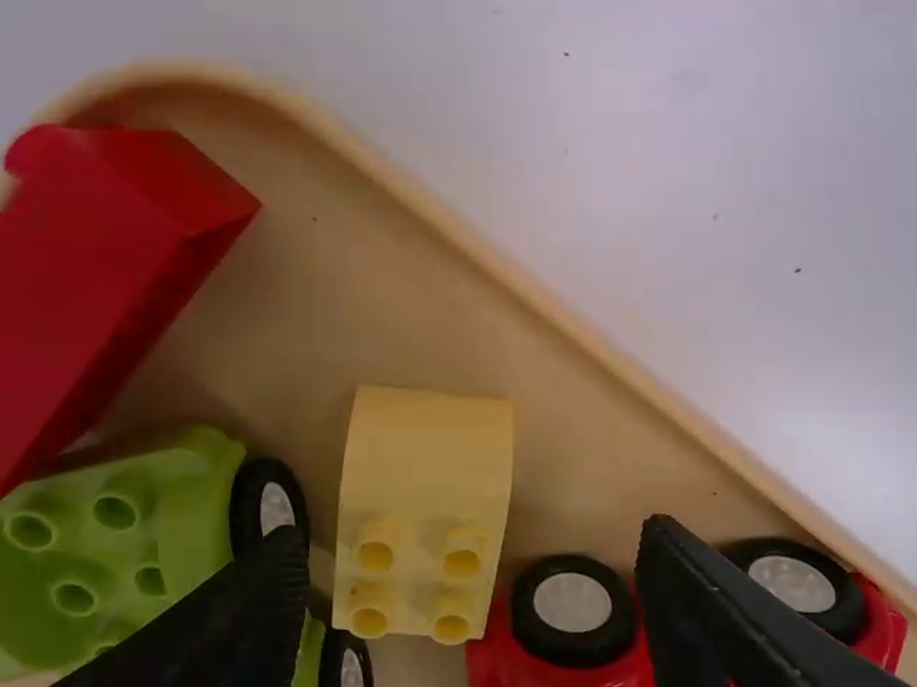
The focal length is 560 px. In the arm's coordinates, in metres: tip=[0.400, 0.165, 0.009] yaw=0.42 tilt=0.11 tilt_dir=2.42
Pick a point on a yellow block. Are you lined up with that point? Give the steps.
Yellow block: pixel (427, 481)
Going straight down, the gripper lands at: (476, 505)
Error right in the image ≈ -0.010 m
Error up in the image ≈ 0.005 m
Image right, in the arm's axes = (cos(yaw), sin(yaw)) = (cos(0.42), sin(0.42)) = (0.913, 0.408)
Image up, in the arm's axes = (-sin(yaw), cos(yaw)) = (-0.408, 0.913)
Move = error right * image right + error up * image up = -0.010 * (0.913, 0.408) + 0.005 * (-0.408, 0.913) = (-0.011, 0.000) m
Goal = tip + move = (0.400, 0.165) + (-0.011, 0.000) = (0.389, 0.165) m
Length of the move = sqrt((-0.011)^2 + 0.000^2) = 0.011 m
Lined up (within 0.02 m)? 0.011 < 0.02, so yes
